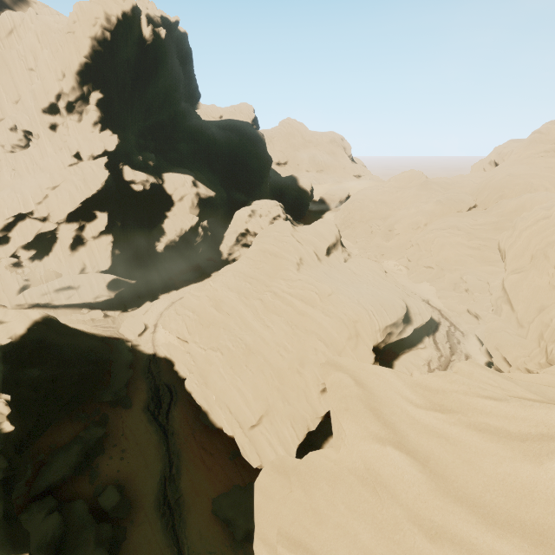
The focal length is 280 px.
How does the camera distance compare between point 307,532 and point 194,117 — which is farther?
point 194,117

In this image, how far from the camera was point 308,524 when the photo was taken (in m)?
6.89

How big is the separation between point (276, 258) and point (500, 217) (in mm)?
35375

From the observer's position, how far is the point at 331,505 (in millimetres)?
6730

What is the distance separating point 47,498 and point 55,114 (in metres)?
50.9

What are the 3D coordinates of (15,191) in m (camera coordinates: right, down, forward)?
(-39.08, -12.86, 41.34)

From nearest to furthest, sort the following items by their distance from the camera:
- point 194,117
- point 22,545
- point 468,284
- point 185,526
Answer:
point 22,545 → point 185,526 → point 468,284 → point 194,117

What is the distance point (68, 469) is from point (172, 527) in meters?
9.76

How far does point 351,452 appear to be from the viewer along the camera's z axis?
7.02 m

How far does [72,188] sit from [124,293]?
55.0 feet

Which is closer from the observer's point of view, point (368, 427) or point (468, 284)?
point (368, 427)

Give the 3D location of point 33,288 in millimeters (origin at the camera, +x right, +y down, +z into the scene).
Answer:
(-34280, 1522, 38969)

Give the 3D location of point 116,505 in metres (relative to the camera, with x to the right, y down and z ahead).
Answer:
(-12.98, 18.37, 22.39)

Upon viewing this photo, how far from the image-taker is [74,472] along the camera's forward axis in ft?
76.3

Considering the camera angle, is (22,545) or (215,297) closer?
(22,545)

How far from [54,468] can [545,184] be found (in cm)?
7028

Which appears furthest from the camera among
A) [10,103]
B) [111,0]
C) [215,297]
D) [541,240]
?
[10,103]

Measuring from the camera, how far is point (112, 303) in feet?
140

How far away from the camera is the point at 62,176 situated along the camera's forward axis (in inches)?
1641

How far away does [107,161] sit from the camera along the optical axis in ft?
144

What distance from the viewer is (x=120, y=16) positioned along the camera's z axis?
1597 inches

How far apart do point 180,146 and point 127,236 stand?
2435cm

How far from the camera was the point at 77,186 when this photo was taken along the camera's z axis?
40.1m
